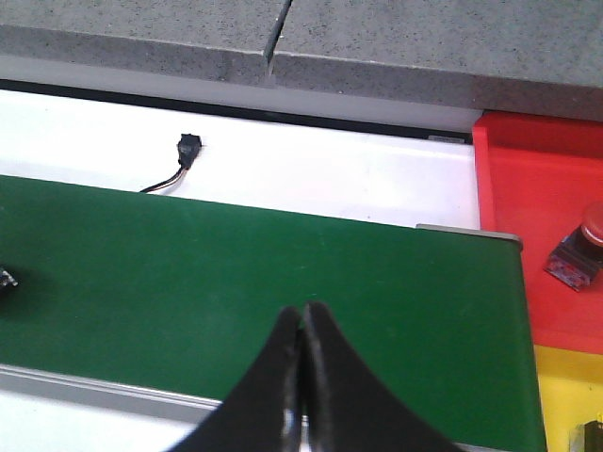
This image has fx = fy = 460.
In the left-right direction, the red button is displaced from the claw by 22.1 cm right.
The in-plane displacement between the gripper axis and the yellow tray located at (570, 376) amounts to 20.0 cm right and 16.6 cm down.
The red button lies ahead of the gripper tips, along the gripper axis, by 24.0 cm.
